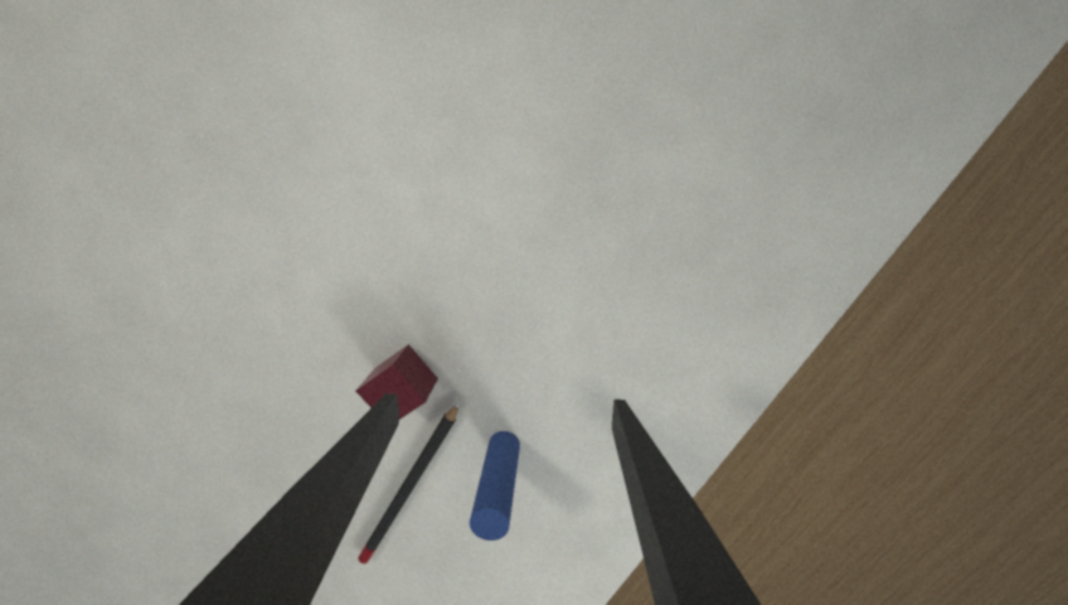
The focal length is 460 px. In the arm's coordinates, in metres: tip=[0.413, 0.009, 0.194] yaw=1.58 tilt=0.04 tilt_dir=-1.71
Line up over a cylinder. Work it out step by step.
Cylinder: pixel (496, 488)
Spot straight below the gripper: (526, 310)
Error right in the image ≈ -0.011 m
Error up in the image ≈ -0.082 m
Image right, in the arm's axes = (cos(yaw), sin(yaw)) = (cos(1.58), sin(1.58)) = (-0.009, 1.000)
Image up, in the arm's axes = (-sin(yaw), cos(yaw)) = (-1.000, -0.009)
Move = error right × image right + error up × image up = -0.011 × (-0.009, 1.000) + (-0.082) × (-1.000, -0.009) = (0.082, -0.010) m
Target = tip + move = (0.413, 0.009) + (0.082, -0.010) = (0.495, -0.001) m
Distance to move = √(0.082² + (-0.010)²) = 0.083 m
Already lined up (within 0.02 m)? 0.083 ≥ 0.02, so no
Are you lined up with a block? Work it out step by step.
Block: pixel (401, 381)
Spot straight below the gripper: (526, 310)
Error right in the image ≈ -0.066 m
Error up in the image ≈ -0.033 m
Image right, in the arm's axes = (cos(yaw), sin(yaw)) = (cos(1.58), sin(1.58)) = (-0.009, 1.000)
Image up, in the arm's axes = (-sin(yaw), cos(yaw)) = (-1.000, -0.009)
Move = error right × image right + error up × image up = -0.066 × (-0.009, 1.000) + (-0.033) × (-1.000, -0.009) = (0.034, -0.066) m
Target = tip + move = (0.413, 0.009) + (0.034, -0.066) = (0.447, -0.057) m
Distance to move = √(0.034² + (-0.066)²) = 0.074 m
Lined up (within 0.02 m)? 0.074 ≥ 0.02, so no
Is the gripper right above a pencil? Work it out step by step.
Pencil: pixel (408, 484)
Spot straight below the gripper: (526, 310)
Error right in the image ≈ -0.075 m
Error up in the image ≈ -0.120 m
Image right, in the arm's axes = (cos(yaw), sin(yaw)) = (cos(1.58), sin(1.58)) = (-0.009, 1.000)
Image up, in the arm's axes = (-sin(yaw), cos(yaw)) = (-1.000, -0.009)
Move = error right × image right + error up × image up = -0.075 × (-0.009, 1.000) + (-0.120) × (-1.000, -0.009) = (0.121, -0.074) m
Target = tip + move = (0.413, 0.009) + (0.121, -0.074) = (0.534, -0.065) m
Distance to move = √(0.121² + (-0.074)²) = 0.142 m
Lined up (within 0.02 m)? 0.142 ≥ 0.02, so no
